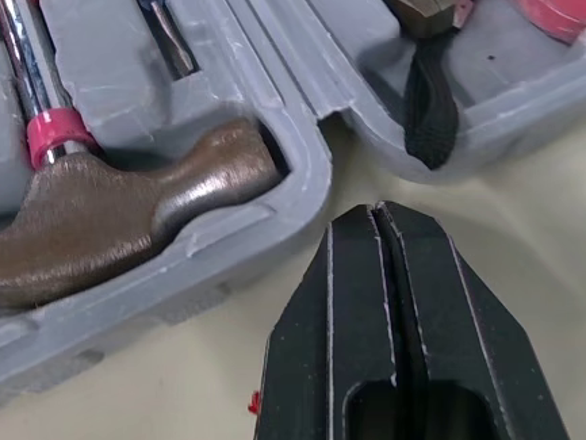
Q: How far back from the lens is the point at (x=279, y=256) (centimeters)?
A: 9.4 cm
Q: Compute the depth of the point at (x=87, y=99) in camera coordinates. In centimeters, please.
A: 10.3 cm
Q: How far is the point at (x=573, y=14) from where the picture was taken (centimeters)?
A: 10.2 cm
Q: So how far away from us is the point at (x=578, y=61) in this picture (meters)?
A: 0.093 m
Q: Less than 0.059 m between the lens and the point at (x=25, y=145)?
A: Nope
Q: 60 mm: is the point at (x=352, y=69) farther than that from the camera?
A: Yep
